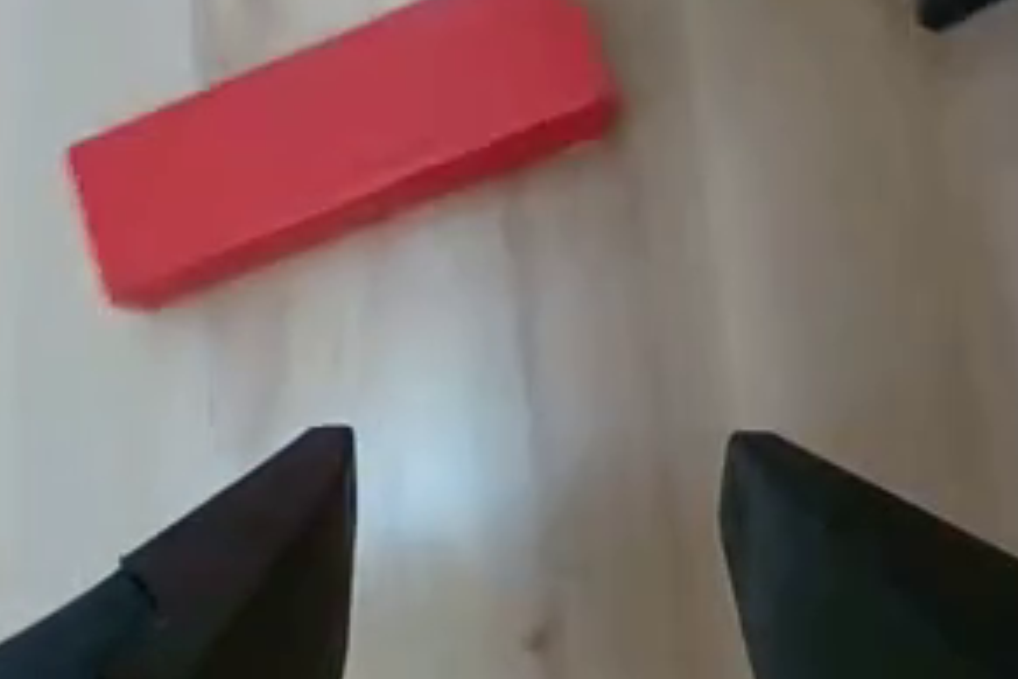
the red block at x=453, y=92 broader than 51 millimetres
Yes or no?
no
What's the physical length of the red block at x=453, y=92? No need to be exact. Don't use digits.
ninety-one millimetres
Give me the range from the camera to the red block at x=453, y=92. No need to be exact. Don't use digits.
one hundred eighty-five millimetres
